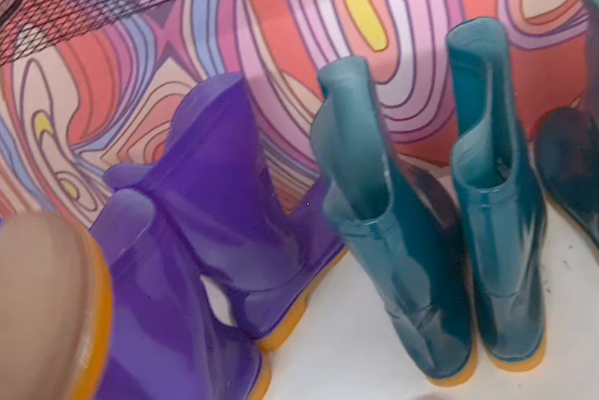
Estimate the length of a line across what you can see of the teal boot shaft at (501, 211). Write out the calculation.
Real size ≈ 28.4 cm
Edge pixels: (470, 21), (527, 362)
Apparent size = √((527 - 470)² + (362 - 21)²) = 346 px
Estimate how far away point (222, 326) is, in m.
0.501
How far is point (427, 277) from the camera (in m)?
0.360
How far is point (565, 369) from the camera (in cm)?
46.2
